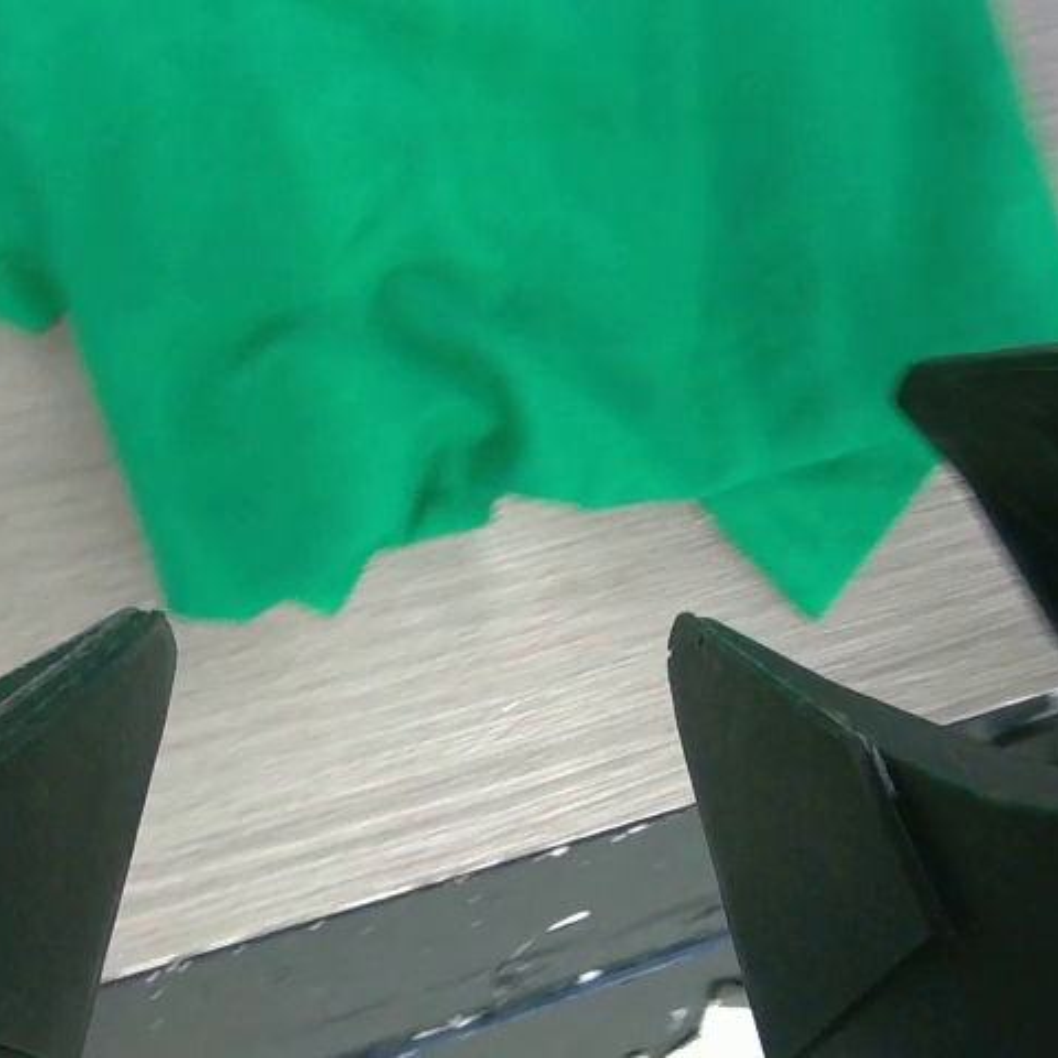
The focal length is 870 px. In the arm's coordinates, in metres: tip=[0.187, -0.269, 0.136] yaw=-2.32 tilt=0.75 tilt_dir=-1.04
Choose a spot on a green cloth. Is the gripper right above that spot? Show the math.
Green cloth: at (395, 265)
Spot straight below the gripper: (338, 550)
Error right in the picture ≈ 0.019 m
Error up in the picture ≈ 0.076 m
Picture right, in the arm's axes = (cos(yaw), sin(yaw)) = (cos(-2.32), sin(-2.32)) = (-0.681, -0.732)
Picture up, in the arm's axes = (-sin(yaw), cos(yaw)) = (0.732, -0.681)
Move = error right · picture right + error up · picture up = 0.019 · (-0.681, -0.732) + 0.076 · (0.732, -0.681) = (0.043, -0.066) m
Goal = tip + move = (0.187, -0.269) + (0.043, -0.066) = (0.230, -0.335) m
Distance to move = √(0.043² + (-0.066)²) = 0.079 m
Lined up (within 0.02 m)? 0.079 ≥ 0.02, so no
